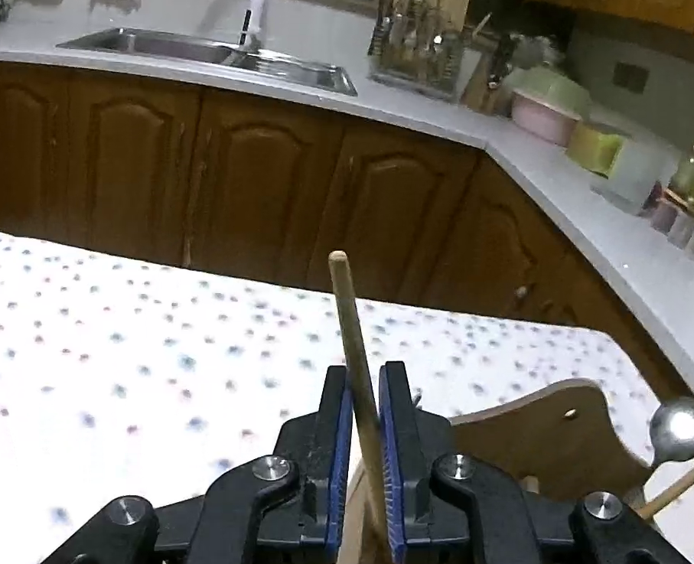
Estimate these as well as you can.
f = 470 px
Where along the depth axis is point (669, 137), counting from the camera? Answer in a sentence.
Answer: Along the camera's viewing axis, point (669, 137) is 109.9 cm out.
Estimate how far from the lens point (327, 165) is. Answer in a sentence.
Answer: In camera coordinates, point (327, 165) has a depth of 113.3 cm.
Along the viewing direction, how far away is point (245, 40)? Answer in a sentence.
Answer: Along the camera's viewing axis, point (245, 40) is 128.7 cm out.
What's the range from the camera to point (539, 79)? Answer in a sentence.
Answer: In this image, the depth of point (539, 79) is roughly 141.0 cm.
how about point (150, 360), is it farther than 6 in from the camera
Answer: Yes.
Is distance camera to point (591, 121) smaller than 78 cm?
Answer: No.
